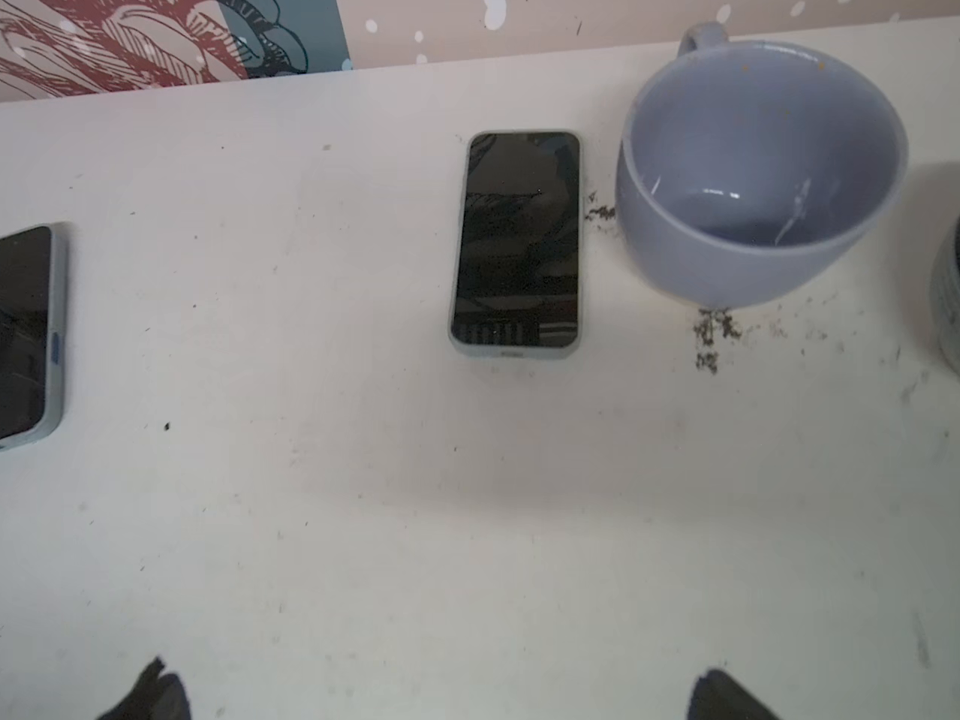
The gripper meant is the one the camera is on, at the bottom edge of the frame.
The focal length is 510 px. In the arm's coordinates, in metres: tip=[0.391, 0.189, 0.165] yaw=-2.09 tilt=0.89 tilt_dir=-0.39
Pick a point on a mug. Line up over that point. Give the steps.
Mug: at (753, 175)
Going straight down, the gripper lands at: (488, 665)
Gap right in the image ≈ 0.158 m
Gap up in the image ≈ 0.230 m
Image right, in the arm's axes = (cos(yaw), sin(yaw)) = (cos(-2.09), sin(-2.09)) = (-0.496, -0.868)
Image up, in the arm's axes = (-sin(yaw), cos(yaw)) = (0.868, -0.496)
Move = gap right · image right + gap up · image up = 0.158 · (-0.496, -0.868) + 0.230 · (0.868, -0.496) = (0.121, -0.251) m
Target = tip + move = (0.391, 0.189) + (0.121, -0.251) = (0.512, -0.062) m
Length of the move = √(0.121² + (-0.251)²) = 0.279 m
Lined up before the move (within 0.02 m)? 0.279 ≥ 0.02, so no
